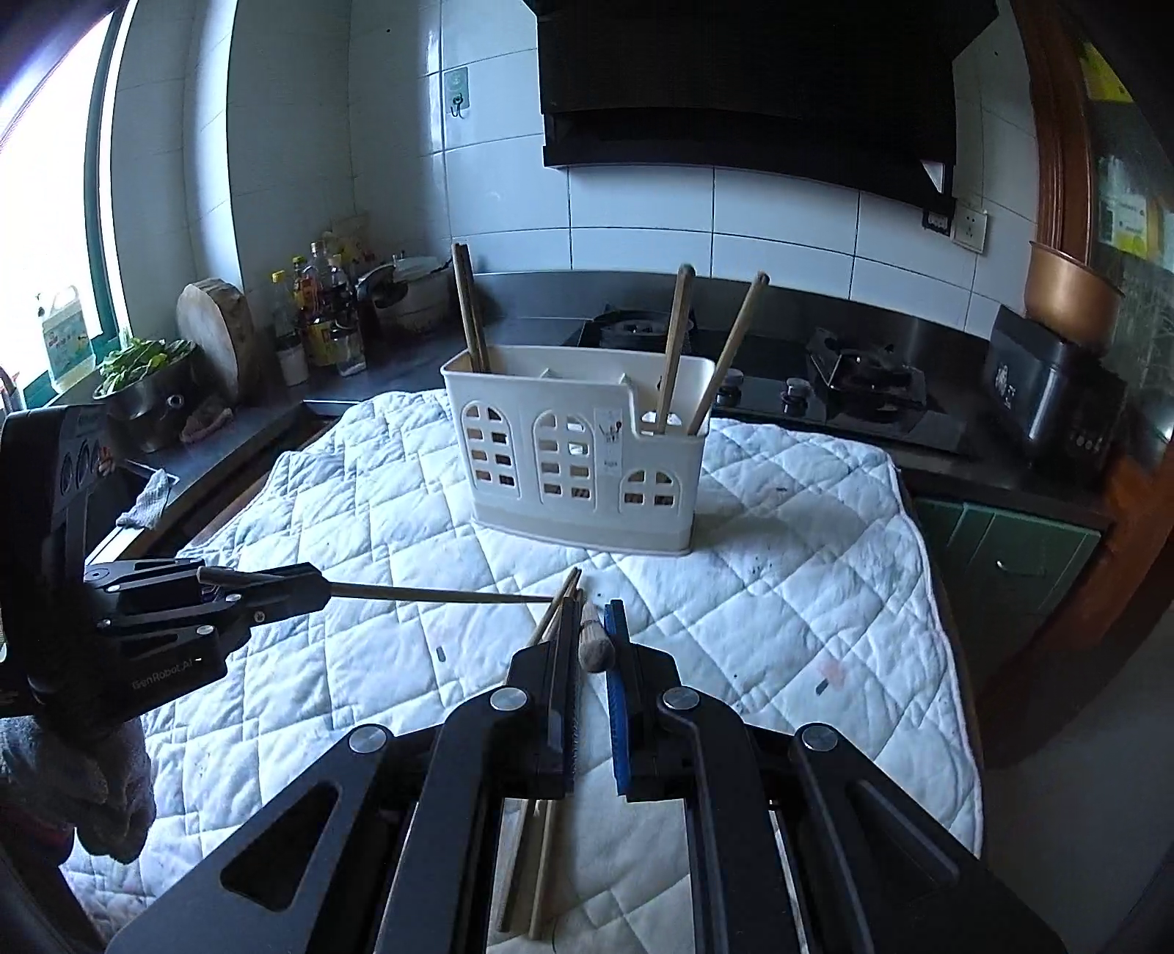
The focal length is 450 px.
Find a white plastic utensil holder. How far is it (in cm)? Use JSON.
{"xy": [564, 455], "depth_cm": 31.7}
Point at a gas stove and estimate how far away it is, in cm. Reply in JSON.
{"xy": [837, 385], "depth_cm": 66.0}
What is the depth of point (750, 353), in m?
0.804
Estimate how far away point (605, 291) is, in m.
0.968
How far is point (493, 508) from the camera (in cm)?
37.5
